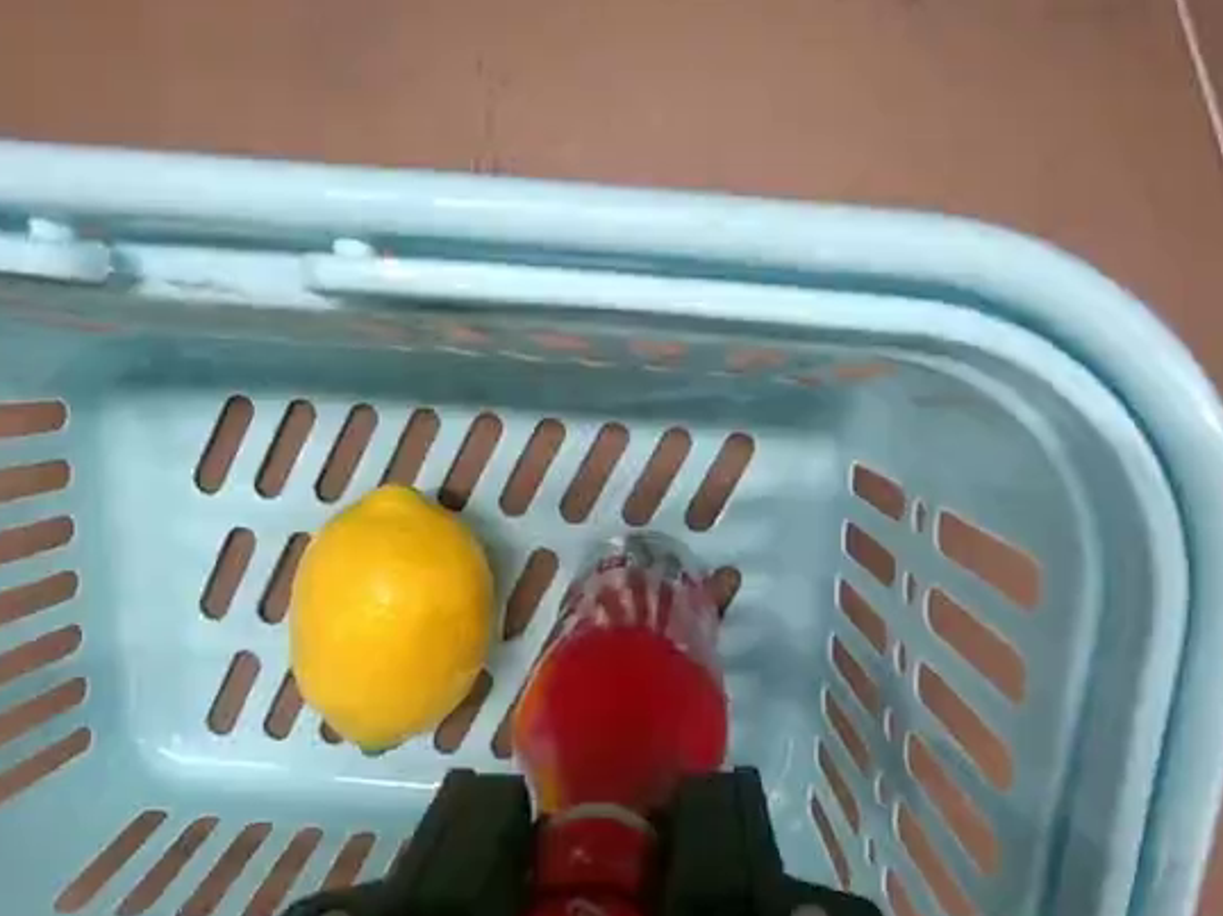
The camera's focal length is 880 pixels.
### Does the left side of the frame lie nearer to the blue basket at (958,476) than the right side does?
no

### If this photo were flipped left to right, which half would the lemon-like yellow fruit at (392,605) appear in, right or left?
right

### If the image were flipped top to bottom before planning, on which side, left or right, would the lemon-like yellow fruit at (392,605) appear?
left

